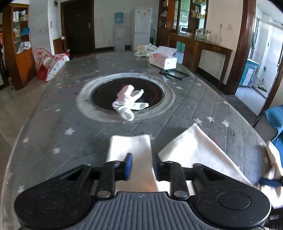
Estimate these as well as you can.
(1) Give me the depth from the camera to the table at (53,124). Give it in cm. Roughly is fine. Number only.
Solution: 28
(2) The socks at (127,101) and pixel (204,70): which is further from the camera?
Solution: pixel (204,70)
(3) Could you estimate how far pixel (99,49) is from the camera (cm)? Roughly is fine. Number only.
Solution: 339
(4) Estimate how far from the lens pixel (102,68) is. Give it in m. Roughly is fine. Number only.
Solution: 0.57
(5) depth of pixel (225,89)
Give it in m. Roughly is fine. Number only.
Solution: 1.78
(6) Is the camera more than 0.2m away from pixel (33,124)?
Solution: yes
